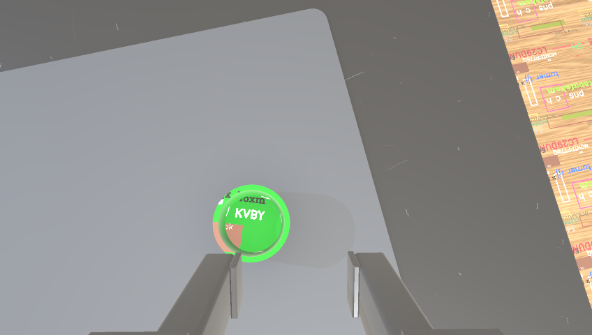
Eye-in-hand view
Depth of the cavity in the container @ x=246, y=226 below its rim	0.019 meters
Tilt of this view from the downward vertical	10°
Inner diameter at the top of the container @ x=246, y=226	0.046 meters
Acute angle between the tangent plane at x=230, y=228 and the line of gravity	90°
